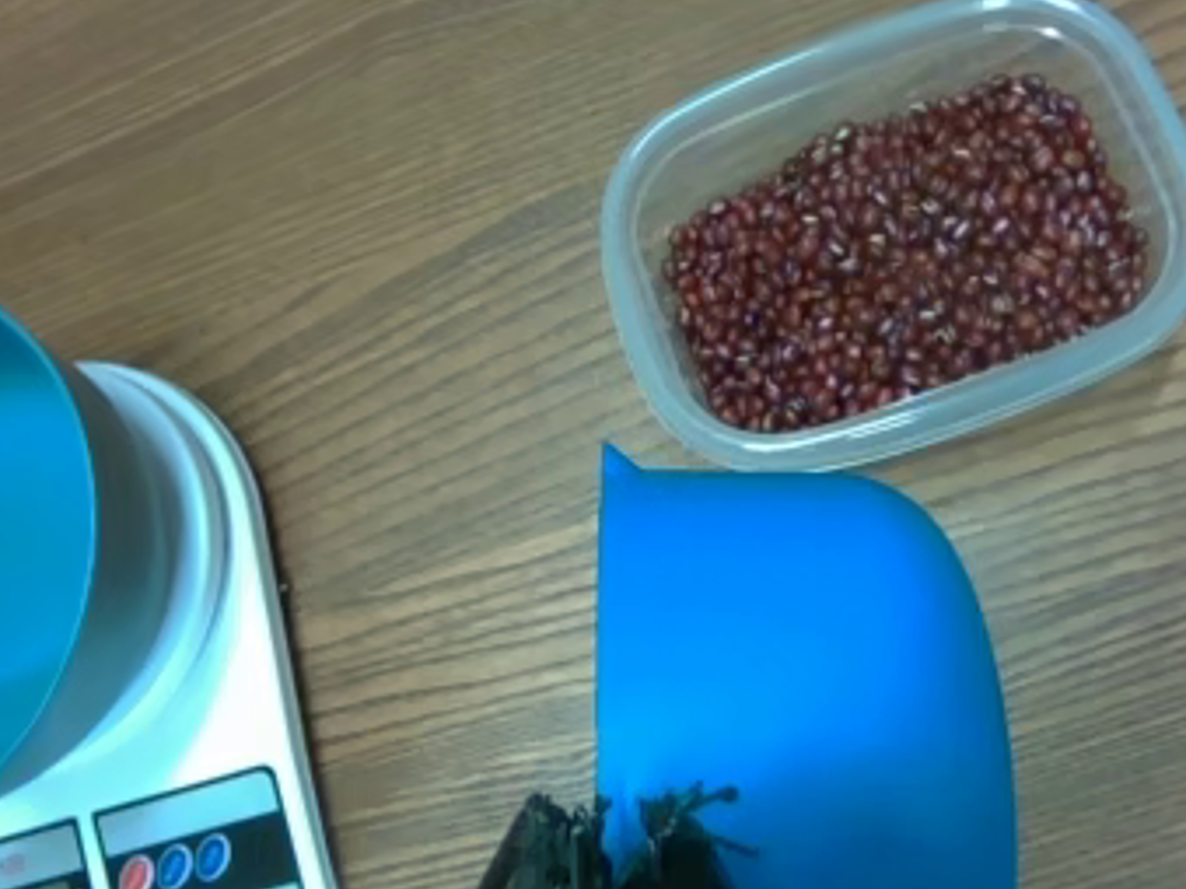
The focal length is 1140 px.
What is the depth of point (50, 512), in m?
0.39
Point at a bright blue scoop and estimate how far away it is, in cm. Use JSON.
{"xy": [799, 663], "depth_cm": 10.7}
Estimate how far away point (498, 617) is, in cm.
38.6
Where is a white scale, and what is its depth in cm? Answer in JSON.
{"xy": [131, 883], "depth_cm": 37.3}
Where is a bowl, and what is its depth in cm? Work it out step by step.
Location: (1016, 26)
Edges: (837, 33), (969, 428)
Apparent size = sqrt((969 - 837)^2 + (428 - 33)^2) = 416 px
Physical size ≈ 12.0 cm
Depth = focal length * physical size / apparent size = 1140 * 12.0 / 416 = 32.9 cm
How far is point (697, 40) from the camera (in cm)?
41.6
